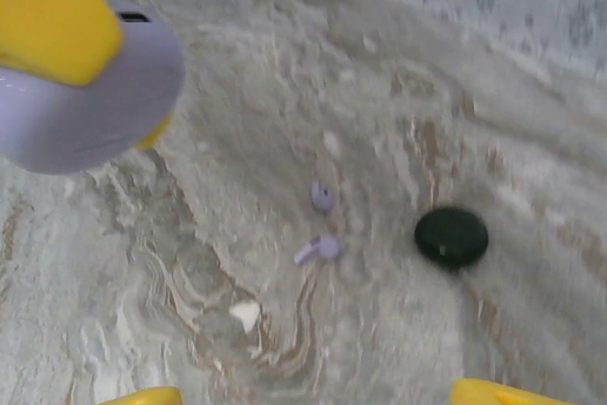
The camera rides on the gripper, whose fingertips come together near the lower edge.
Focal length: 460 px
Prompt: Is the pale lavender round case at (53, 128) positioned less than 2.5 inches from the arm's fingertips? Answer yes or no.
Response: no

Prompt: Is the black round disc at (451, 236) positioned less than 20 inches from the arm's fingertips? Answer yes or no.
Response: yes

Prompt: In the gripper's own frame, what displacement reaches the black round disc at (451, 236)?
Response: right: 3.7 inches, then down: 2.4 inches, then forward: 8.1 inches

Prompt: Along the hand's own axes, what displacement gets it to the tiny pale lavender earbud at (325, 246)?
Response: right: 0.4 inches, then down: 2.9 inches, then forward: 8.3 inches

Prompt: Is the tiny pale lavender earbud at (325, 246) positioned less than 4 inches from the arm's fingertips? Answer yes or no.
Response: no

